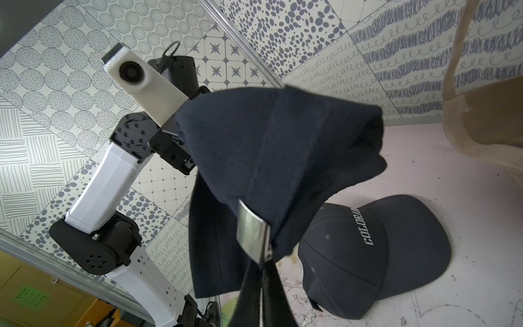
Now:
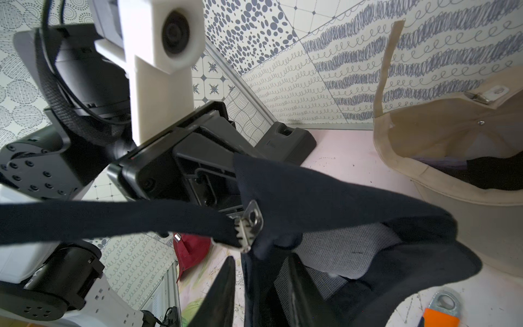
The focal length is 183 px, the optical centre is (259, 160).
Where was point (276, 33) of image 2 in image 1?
[321, 29]
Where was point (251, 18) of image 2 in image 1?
[295, 18]
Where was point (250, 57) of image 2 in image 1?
[291, 58]
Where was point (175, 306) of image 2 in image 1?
[215, 302]
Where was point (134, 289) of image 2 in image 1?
[178, 281]
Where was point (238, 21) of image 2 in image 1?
[281, 23]
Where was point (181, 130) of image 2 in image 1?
moved
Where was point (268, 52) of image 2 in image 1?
[311, 50]
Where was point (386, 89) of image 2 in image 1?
[456, 72]
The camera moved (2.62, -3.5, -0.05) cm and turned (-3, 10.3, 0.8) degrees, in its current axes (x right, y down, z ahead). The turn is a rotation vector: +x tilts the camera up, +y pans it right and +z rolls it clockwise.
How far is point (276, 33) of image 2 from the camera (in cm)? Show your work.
In image 1: (321, 29)
Lens distortion: small, but non-square pixels can throw off triangulation
Depth by eye ≈ 47.8 cm
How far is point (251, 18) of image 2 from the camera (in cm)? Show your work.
In image 1: (295, 18)
Lens distortion: small, but non-square pixels can throw off triangulation
Depth by eye ≈ 49.3 cm
